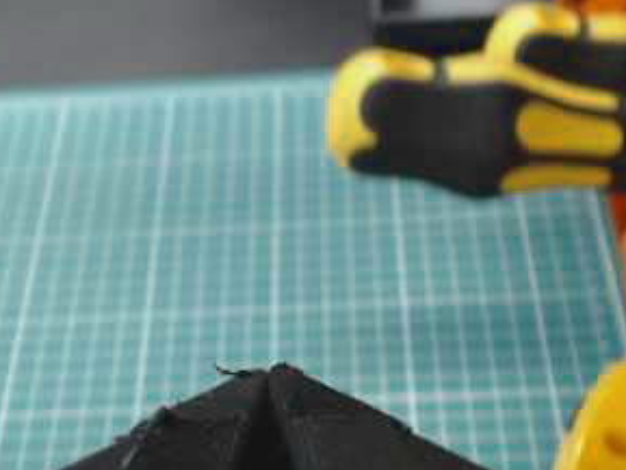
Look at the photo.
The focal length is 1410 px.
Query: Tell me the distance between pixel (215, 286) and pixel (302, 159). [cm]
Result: roughly 8.4cm
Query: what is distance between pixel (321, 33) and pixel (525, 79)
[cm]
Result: roughly 37.2cm
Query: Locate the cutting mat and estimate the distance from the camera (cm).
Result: (100, 299), 54.3cm
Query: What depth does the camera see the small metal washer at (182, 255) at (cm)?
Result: This photo doesn't show any small metal washer.
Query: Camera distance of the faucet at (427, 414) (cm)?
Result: I can't find the faucet in this picture.
